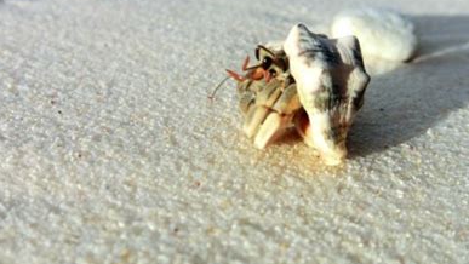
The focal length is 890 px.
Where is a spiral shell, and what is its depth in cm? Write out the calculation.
Location: (327, 87)
Edges: (319, 35), (338, 164)
Apparent span = sqrt((338 - 319)^2 + (164 - 35)^2) = 130 px
Real span ≈ 2.3 cm
Depth = focal length * real span / apparent span = 890 * 2.3 / 130 = 15.7 cm
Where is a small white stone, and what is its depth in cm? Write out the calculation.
Location: (378, 33)
Edges: (335, 18), (416, 46)
Apparent span = sqrt((416 - 335)^2 + (46 - 18)^2) = 86 px
Real span ≈ 2.0 cm
Depth = focal length * real span / apparent span = 890 * 2.0 / 86 = 20.7 cm
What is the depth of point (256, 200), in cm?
15.2
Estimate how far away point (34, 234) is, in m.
0.146
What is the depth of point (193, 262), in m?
0.142
